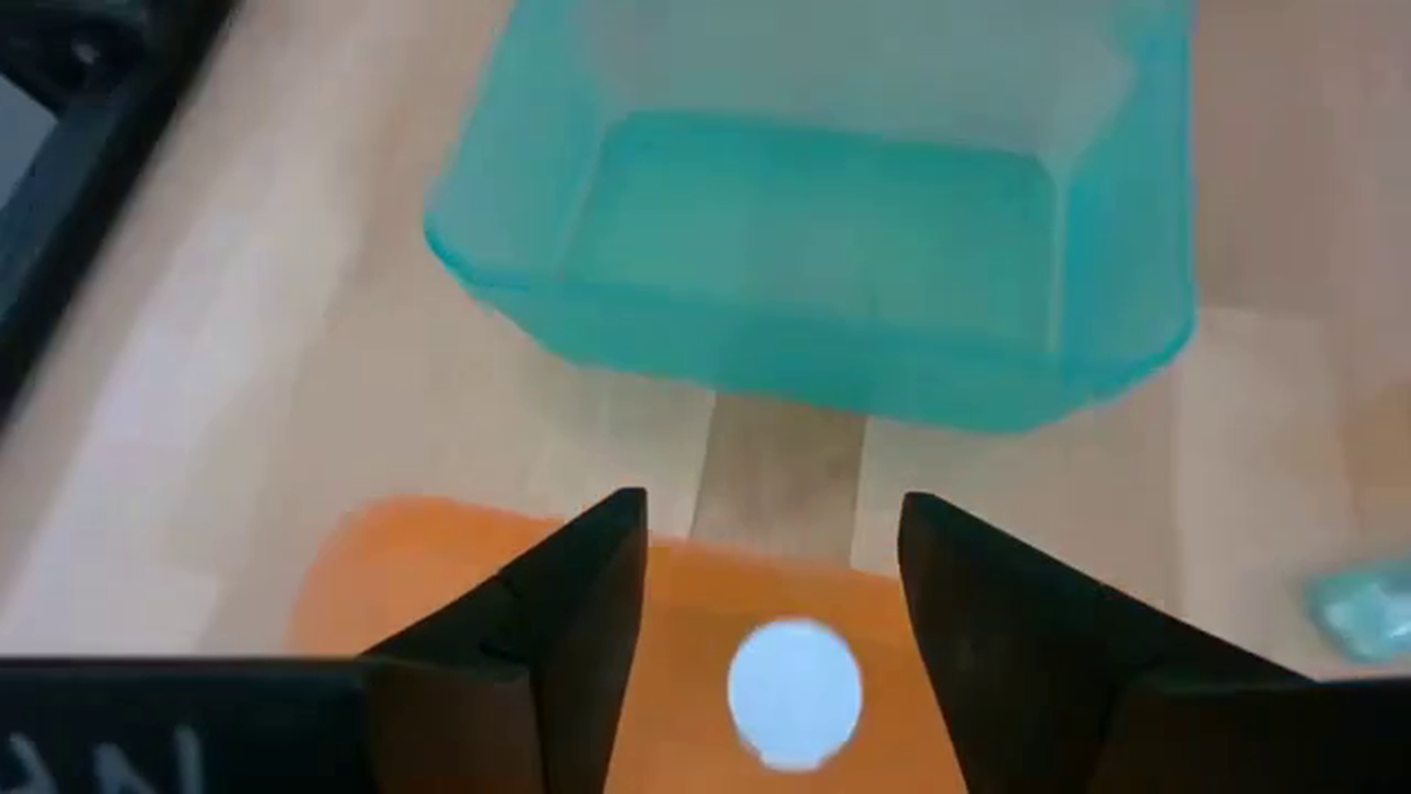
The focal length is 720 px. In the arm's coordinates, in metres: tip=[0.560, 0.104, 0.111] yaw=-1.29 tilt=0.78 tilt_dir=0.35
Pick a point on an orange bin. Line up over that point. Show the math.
Orange bin: at (439, 578)
Going straight down, the gripper lands at: (775, 623)
Offset right in the image ≈ -0.080 m
Offset up in the image ≈ 0.004 m
Image right, in the arm's axes = (cos(yaw), sin(yaw)) = (cos(-1.29), sin(-1.29)) = (0.277, -0.961)
Image up, in the arm's axes = (-sin(yaw), cos(yaw)) = (0.961, 0.277)
Move = offset right × image right + offset up × image up = -0.080 × (0.277, -0.961) + 0.004 × (0.961, 0.277) = (-0.018, 0.078) m
New position = tip + move = (0.560, 0.104) + (-0.018, 0.078) = (0.542, 0.182) m
Length of the move = √((-0.018)² + 0.078²) = 0.080 m
Already lined up (within 0.02 m)? 0.080 ≥ 0.02, so no
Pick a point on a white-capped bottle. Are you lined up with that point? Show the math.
White-capped bottle: at (794, 689)
Going straight down, the gripper lands at: (775, 623)
Offset right in the image ≈ 0.003 m
Offset up in the image ≈ -0.022 m
Image right, in the arm's axes = (cos(yaw), sin(yaw)) = (cos(-1.29), sin(-1.29)) = (0.277, -0.961)
Image up, in the arm's axes = (-sin(yaw), cos(yaw)) = (0.961, 0.277)
Move = offset right × image right + offset up × image up = 0.003 × (0.277, -0.961) + (-0.022) × (0.961, 0.277) = (-0.020, -0.009) m
New position = tip + move = (0.560, 0.104) + (-0.020, -0.009) = (0.540, 0.095) m
Length of the move = √((-0.020)² + (-0.009)²) = 0.022 m
Lined up (within 0.02 m)? 0.022 ≥ 0.02, so no
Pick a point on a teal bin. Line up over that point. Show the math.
Teal bin: at (816, 221)
Going straight down, the gripper lands at: (775, 623)
Offset right in the image ≈ 0.020 m
Offset up in the image ≈ 0.136 m
Image right, in the arm's axes = (cos(yaw), sin(yaw)) = (cos(-1.29), sin(-1.29)) = (0.277, -0.961)
Image up, in the arm's axes = (-sin(yaw), cos(yaw)) = (0.961, 0.277)
Move = offset right × image right + offset up × image up = 0.020 × (0.277, -0.961) + 0.136 × (0.961, 0.277) = (0.136, 0.018) m
New position = tip + move = (0.560, 0.104) + (0.136, 0.018) = (0.696, 0.122) m
Length of the move = √(0.136² + 0.018²) = 0.137 m
Already lined up (within 0.02 m)? 0.137 ≥ 0.02, so no
